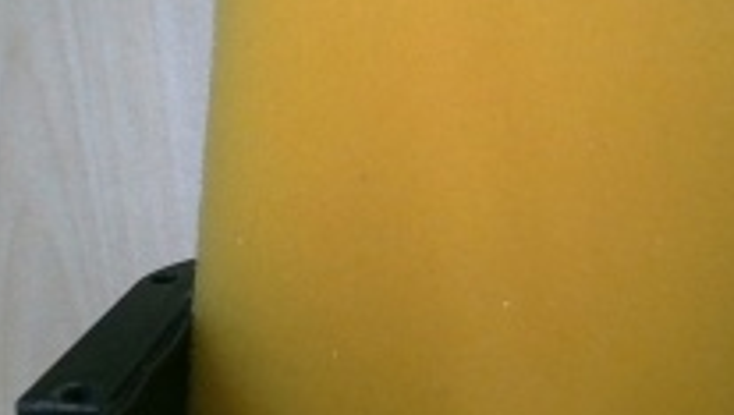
Operator: Where along the depth axis is the spot at (x=349, y=228), counting from the camera?
Robot: It's roughly 68 mm from the lens.
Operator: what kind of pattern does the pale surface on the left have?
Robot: faint wood grain streaks
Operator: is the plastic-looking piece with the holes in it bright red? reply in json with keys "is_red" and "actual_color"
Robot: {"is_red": false, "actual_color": "black"}
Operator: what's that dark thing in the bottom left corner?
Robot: a black angular part with holes, maybe part of the gripper
